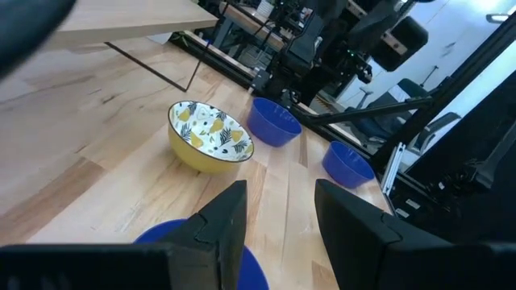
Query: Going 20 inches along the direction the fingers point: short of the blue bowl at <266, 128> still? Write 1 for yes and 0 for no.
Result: 0
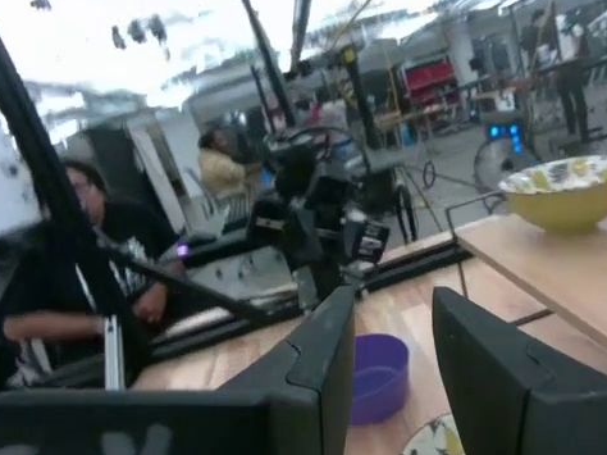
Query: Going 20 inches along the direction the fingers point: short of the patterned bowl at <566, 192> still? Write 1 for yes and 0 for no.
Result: 0
